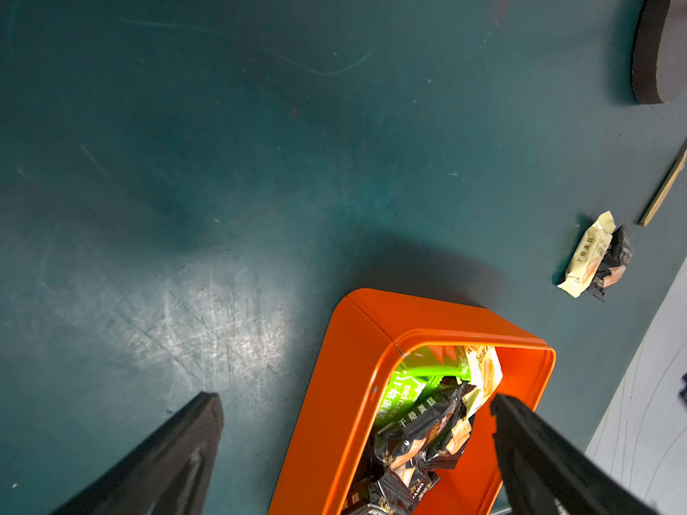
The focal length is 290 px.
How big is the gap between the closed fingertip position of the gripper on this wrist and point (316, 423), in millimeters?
90

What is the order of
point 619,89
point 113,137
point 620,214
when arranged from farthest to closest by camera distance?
point 620,214 → point 619,89 → point 113,137

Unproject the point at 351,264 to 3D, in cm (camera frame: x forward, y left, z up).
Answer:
(17.6, -0.5, -0.4)

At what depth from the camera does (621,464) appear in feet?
1.84

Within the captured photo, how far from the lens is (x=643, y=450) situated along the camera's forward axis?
54.6 centimetres

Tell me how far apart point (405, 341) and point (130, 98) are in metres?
0.15

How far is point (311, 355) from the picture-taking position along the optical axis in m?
0.18

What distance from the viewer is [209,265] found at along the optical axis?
14.0 centimetres

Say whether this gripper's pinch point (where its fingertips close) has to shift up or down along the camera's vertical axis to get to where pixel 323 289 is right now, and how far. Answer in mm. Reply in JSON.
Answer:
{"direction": "up", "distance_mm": 30}

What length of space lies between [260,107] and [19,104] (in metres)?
0.08

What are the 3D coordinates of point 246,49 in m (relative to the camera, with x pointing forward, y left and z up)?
(0.119, 0.040, 0.081)

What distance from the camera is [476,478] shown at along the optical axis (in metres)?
0.27

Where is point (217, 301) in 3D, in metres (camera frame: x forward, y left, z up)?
(0.147, 0.062, -0.020)

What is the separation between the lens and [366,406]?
0.14m

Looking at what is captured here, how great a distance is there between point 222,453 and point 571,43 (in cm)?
36.0

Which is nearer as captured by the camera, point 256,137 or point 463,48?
point 256,137

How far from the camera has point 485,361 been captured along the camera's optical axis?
0.22 m

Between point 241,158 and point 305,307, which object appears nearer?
point 241,158

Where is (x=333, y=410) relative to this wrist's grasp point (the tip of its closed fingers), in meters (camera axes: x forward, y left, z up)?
(0.063, 0.010, -0.030)

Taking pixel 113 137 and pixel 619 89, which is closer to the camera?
pixel 113 137

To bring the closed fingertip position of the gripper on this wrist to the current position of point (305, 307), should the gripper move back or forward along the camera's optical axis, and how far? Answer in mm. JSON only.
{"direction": "forward", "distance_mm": 75}

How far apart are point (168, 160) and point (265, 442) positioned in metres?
0.16

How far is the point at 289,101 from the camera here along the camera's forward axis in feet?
0.43

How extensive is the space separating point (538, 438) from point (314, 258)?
120 mm

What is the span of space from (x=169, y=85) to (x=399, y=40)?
11.1cm

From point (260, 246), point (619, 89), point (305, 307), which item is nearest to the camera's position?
point (260, 246)

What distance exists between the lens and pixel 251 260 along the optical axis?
0.15 metres
